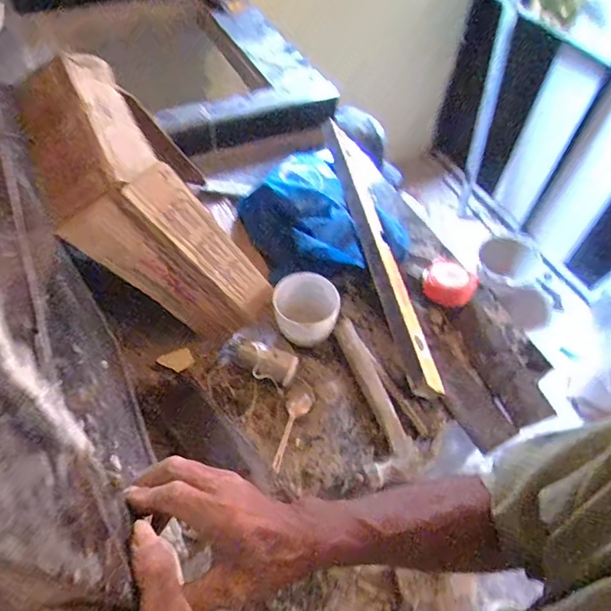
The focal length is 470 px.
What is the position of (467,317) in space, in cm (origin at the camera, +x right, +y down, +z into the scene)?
(27.0, 2.0, 78.3)

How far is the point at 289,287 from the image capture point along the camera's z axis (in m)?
0.716

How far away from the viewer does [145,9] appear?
4.027 feet

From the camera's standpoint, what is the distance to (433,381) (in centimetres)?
67.8

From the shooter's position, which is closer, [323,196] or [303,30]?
[323,196]

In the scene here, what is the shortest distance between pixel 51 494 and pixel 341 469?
476mm

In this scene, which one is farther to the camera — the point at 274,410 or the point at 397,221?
the point at 397,221

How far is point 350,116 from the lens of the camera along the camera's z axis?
120.4 cm

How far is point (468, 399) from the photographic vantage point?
2.245 feet

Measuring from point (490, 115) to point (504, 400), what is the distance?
1.498 m

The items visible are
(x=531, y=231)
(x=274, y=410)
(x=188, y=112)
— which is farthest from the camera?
(x=531, y=231)

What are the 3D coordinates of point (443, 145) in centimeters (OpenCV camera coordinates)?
(59.5, -69.0, 202.2)

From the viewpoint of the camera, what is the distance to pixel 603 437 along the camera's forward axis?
346 mm

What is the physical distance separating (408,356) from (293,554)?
412mm

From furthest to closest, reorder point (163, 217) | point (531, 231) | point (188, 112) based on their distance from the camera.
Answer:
1. point (531, 231)
2. point (188, 112)
3. point (163, 217)

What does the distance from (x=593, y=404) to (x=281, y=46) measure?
1460 millimetres

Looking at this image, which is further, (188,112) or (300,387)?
(188,112)

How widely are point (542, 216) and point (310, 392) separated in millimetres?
1837

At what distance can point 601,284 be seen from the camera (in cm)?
147.9

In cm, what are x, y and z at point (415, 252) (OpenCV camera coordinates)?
(19.8, -9.5, 85.2)

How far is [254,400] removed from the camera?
2.217 ft

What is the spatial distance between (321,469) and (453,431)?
0.192 meters

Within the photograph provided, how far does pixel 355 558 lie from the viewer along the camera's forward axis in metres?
0.366
